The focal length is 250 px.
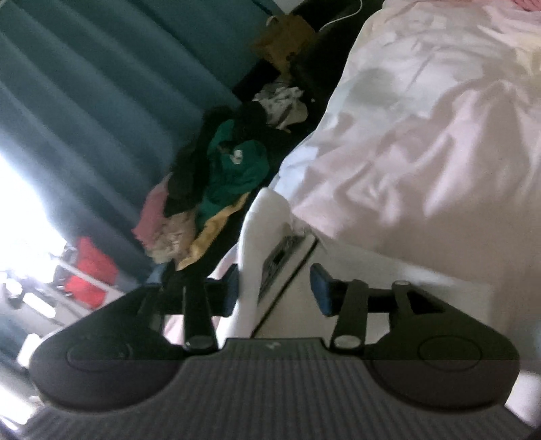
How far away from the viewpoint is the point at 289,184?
27.4 cm

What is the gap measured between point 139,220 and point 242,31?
3.577ft

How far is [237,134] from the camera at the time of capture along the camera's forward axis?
0.846 m

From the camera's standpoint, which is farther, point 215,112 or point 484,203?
point 215,112

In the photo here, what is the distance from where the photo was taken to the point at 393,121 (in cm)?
22.1

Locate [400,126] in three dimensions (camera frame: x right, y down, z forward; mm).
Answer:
(122, -82, 211)

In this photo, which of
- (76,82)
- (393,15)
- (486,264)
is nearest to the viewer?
(486,264)

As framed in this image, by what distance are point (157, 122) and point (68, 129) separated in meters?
0.476

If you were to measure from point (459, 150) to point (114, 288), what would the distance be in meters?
1.130

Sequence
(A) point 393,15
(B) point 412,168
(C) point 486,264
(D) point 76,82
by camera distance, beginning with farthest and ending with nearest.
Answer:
(D) point 76,82 → (A) point 393,15 → (B) point 412,168 → (C) point 486,264

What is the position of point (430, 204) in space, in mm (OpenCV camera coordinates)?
(116, -5, 160)

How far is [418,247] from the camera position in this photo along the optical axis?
153mm

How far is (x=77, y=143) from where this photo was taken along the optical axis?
2.910 ft

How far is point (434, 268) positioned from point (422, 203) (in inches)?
2.05

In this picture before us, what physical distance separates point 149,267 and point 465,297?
1253mm

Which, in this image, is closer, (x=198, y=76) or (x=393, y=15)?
(x=393, y=15)

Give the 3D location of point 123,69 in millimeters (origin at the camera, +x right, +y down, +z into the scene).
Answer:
(-715, -672, 884)

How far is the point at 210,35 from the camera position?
0.997 meters

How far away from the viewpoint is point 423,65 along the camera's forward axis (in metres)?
0.221

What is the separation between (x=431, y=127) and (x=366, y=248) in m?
0.126

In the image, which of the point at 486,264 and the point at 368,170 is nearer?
the point at 486,264

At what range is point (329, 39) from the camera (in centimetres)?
74.3

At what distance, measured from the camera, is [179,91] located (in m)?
1.037
